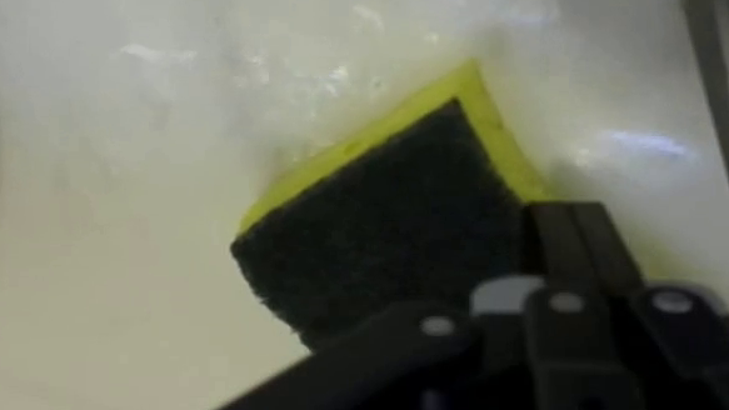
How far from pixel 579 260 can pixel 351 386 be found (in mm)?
51

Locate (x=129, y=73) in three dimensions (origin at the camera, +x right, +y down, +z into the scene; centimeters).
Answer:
(-5.7, -3.2, 22.3)

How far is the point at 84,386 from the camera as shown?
29.5 cm

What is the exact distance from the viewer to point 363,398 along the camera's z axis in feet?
0.347

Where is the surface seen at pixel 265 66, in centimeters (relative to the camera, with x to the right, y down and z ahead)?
(-2.3, -3.2, 21.0)

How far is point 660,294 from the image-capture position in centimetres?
12.8

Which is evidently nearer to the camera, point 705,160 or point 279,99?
point 705,160

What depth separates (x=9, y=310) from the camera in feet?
0.942

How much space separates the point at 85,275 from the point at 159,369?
36 millimetres

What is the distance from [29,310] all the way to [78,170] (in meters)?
0.062

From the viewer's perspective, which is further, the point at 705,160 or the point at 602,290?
the point at 705,160

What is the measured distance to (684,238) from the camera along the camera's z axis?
0.658 feet

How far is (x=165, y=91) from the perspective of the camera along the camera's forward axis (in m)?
0.223

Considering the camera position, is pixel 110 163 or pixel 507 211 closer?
pixel 507 211

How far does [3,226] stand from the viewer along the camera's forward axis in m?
0.267

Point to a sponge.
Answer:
[390,228]

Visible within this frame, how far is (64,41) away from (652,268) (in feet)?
0.490

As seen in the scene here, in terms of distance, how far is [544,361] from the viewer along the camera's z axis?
4.20 inches
